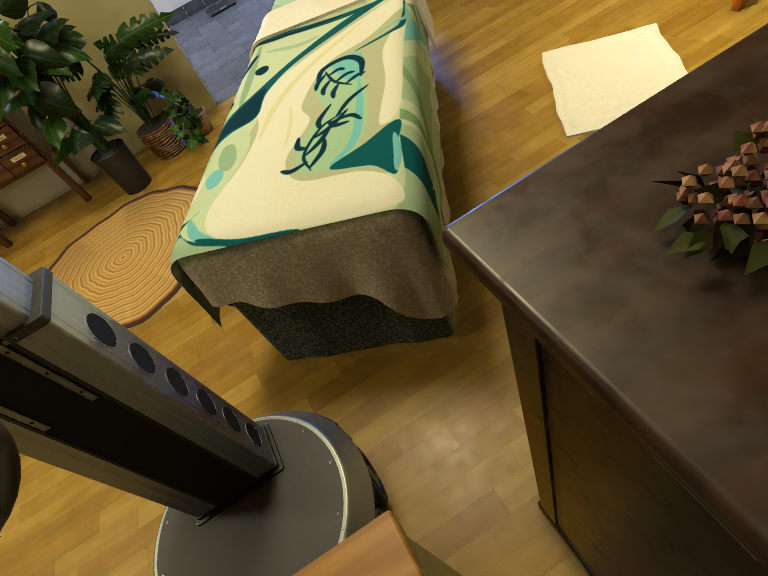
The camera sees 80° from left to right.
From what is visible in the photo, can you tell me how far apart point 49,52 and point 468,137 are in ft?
6.406

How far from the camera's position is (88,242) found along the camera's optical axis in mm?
2500

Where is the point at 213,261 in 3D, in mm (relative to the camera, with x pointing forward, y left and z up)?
(1120, 419, 65)

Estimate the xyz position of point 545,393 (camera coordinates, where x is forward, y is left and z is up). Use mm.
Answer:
(492, -174, -114)

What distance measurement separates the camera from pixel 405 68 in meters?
1.337

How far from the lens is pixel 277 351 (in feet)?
5.323

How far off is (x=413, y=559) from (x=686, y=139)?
0.422m

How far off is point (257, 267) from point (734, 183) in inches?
38.63

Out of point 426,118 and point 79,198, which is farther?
point 79,198

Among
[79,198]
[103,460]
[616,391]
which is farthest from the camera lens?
[79,198]

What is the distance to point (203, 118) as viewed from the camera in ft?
9.164

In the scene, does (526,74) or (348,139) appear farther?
(526,74)

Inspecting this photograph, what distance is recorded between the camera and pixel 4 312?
1.863 feet

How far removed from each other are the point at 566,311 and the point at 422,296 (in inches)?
34.09

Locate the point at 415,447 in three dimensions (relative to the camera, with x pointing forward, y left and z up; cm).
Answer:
(126.1, -8.7, -44.1)

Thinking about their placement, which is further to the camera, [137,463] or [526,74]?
[526,74]

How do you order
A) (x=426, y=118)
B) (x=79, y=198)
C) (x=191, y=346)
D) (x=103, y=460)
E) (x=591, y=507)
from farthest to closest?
(x=79, y=198)
(x=191, y=346)
(x=426, y=118)
(x=103, y=460)
(x=591, y=507)

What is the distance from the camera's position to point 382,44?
4.742 feet

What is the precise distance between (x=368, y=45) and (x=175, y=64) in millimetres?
1910

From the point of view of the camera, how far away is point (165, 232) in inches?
91.30

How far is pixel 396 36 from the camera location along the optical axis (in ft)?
4.785

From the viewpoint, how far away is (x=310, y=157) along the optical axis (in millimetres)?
1173

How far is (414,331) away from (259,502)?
0.623 m
